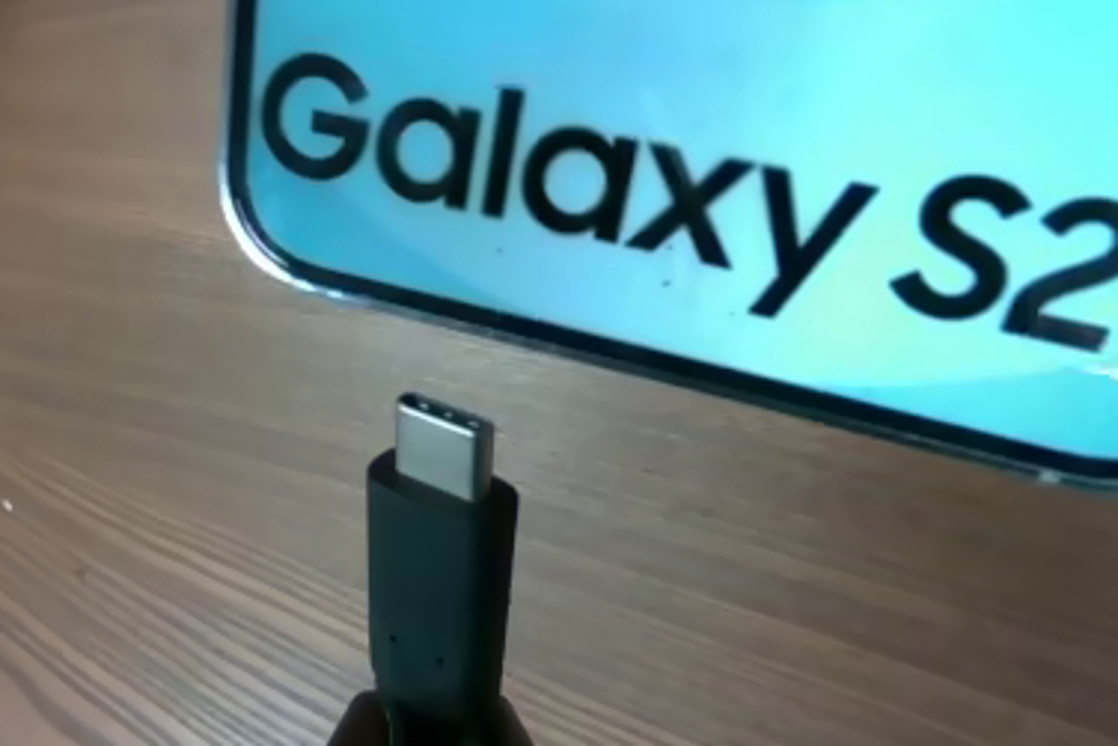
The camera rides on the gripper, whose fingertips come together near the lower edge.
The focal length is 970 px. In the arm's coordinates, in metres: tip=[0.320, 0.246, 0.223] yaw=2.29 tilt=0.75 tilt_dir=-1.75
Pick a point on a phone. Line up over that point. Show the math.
Phone: at (881, 138)
Going straight down, the gripper lands at: (821, 589)
Gap right in the image ≈ 0.045 m
Gap up in the image ≈ 0.044 m
Image right, in the arm's axes = (cos(yaw), sin(yaw)) = (cos(2.29), sin(2.29)) = (-0.659, 0.752)
Image up, in the arm's axes = (-sin(yaw), cos(yaw)) = (-0.752, -0.659)
Move = gap right × image right + gap up × image up = 0.045 × (-0.659, 0.752) + 0.044 × (-0.752, -0.659) = (-0.063, 0.005) m
Target = tip + move = (0.320, 0.246) + (-0.063, 0.005) = (0.257, 0.251) m
Distance to move = √((-0.063)² + 0.005²) = 0.063 m
Lined up before moving (within 0.02 m)? 0.063 ≥ 0.02, so no
